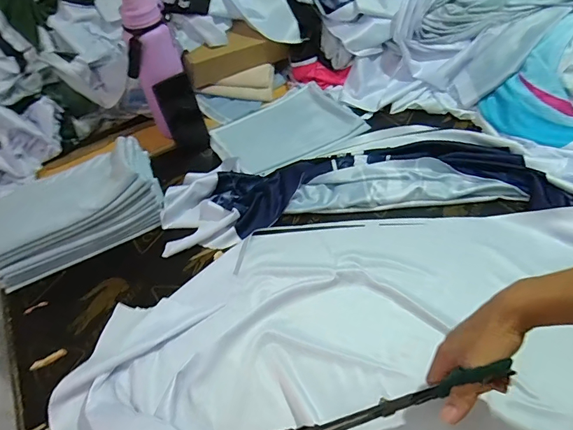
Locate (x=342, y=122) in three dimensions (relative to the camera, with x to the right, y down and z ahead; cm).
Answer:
(12.2, -20.2, 90.0)

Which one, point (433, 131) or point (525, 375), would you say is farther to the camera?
point (433, 131)

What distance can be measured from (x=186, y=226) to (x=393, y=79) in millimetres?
590

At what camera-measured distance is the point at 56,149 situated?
2.770 feet

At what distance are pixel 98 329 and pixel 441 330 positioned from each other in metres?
0.51

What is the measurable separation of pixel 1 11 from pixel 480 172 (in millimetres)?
928

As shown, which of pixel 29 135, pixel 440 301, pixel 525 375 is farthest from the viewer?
pixel 29 135

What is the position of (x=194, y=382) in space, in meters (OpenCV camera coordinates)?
(-0.126, 0.228, 0.551)

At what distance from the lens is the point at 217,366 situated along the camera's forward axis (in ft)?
1.85

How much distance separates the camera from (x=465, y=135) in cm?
83.8

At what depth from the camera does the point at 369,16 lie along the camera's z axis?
0.91 meters

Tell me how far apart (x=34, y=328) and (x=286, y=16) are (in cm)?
81.1

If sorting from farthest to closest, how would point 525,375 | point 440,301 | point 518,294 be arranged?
1. point 440,301
2. point 525,375
3. point 518,294

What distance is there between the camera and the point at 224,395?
545 millimetres

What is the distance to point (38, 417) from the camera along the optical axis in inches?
21.17

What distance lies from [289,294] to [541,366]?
345mm

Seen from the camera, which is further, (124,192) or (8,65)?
(8,65)

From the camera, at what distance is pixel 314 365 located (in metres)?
0.57

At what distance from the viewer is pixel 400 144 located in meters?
0.84

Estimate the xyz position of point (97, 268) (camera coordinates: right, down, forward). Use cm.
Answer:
(-32.8, 9.4, 69.4)

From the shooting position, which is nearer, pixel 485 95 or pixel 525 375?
pixel 525 375

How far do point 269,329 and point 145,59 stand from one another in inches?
21.44

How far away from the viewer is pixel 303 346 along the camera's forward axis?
58.3 cm
